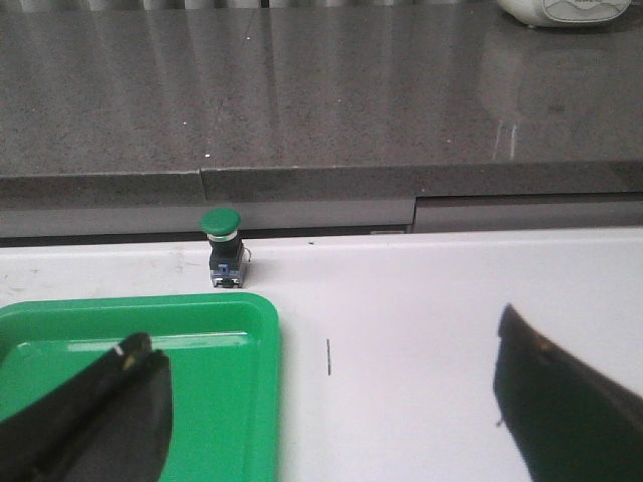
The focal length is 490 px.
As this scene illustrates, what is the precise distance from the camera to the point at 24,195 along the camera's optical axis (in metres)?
0.513

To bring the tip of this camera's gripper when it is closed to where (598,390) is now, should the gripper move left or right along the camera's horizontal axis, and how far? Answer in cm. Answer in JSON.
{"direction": "right", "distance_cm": 4.3}

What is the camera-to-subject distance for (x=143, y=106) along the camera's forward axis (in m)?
0.623

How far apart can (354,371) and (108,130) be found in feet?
1.279

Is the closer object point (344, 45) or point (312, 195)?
point (312, 195)

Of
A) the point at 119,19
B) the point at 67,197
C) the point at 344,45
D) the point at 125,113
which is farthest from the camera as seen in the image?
the point at 119,19

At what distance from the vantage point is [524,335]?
0.342ft

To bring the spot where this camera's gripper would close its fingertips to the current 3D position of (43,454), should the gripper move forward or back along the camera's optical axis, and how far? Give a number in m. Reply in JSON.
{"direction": "back", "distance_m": 0.047}

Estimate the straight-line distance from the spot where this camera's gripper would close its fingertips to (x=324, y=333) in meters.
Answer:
0.341

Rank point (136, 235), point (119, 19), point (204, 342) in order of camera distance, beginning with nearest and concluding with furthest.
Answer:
1. point (204, 342)
2. point (136, 235)
3. point (119, 19)

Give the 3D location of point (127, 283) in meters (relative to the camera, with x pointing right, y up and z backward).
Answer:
(-0.196, -0.056, -0.510)

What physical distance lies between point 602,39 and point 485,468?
2.389ft

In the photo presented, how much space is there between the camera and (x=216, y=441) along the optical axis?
371mm

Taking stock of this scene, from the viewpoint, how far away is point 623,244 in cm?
54.0

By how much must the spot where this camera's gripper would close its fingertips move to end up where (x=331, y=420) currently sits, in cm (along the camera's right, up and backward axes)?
(0.7, -11.6, -26.9)

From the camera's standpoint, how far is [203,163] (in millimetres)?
513

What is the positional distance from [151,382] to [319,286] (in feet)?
1.300

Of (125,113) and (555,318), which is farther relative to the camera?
(125,113)

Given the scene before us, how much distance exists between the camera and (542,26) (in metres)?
0.836

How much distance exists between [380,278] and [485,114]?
246 millimetres

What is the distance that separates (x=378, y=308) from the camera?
474 mm

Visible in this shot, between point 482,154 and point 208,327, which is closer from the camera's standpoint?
point 208,327

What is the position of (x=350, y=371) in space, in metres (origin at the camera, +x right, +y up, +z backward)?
(0.027, -0.120, -0.419)

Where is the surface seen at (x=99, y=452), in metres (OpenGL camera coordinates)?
(-0.037, -0.038, -0.086)

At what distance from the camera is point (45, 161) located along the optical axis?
519 millimetres

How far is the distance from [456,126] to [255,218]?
0.829 feet

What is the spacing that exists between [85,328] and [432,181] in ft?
1.185
